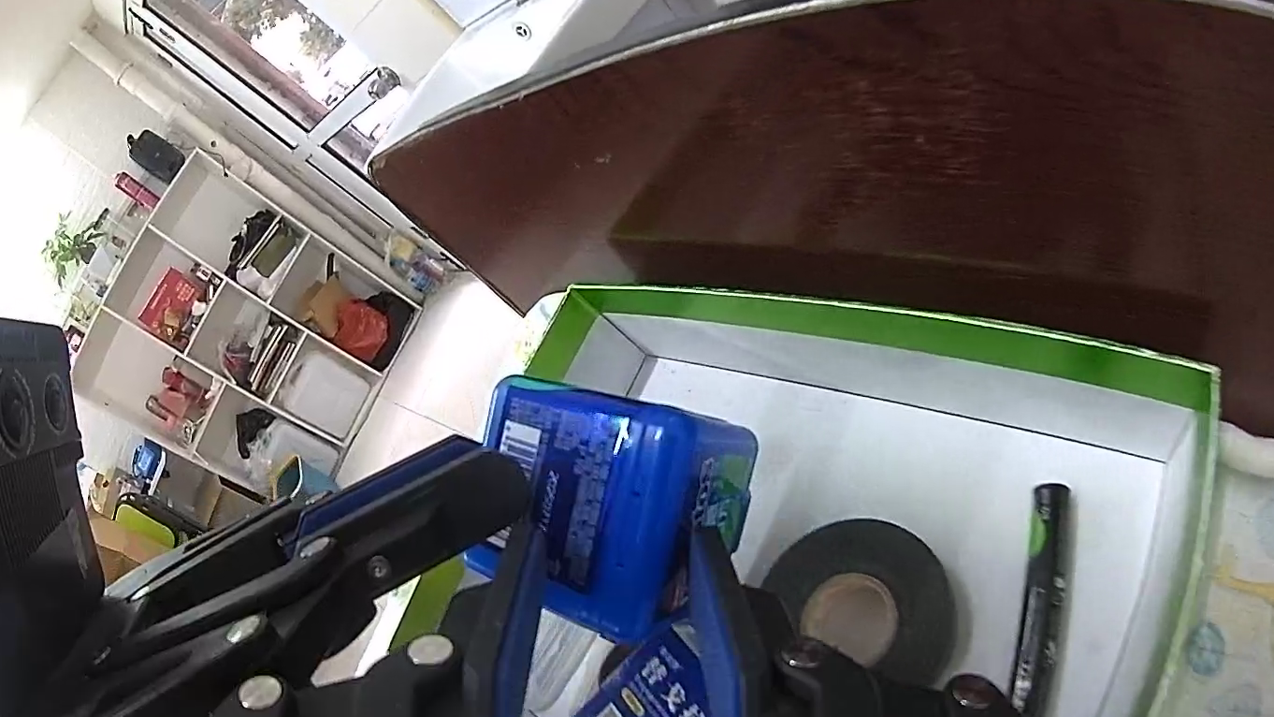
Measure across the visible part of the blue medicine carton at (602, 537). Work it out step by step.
Physical size ~ 5.1 cm
Opposite edges: (584, 625), (631, 399)
Size in pixels = sqrt((631 - 584)**2 + (625 - 399)**2) = 231 px
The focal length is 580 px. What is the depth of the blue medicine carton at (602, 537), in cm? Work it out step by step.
Distance from the camera = focal length * physical size / size in pixels = 580 * 5.1 / 231 = 12.8 cm
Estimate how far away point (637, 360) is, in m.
0.321
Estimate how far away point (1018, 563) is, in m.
0.162
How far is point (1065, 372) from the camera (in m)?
0.138
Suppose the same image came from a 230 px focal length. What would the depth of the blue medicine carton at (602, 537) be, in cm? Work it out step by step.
Distance from the camera = focal length * physical size / size in pixels = 230 * 5.1 / 231 = 5.1 cm
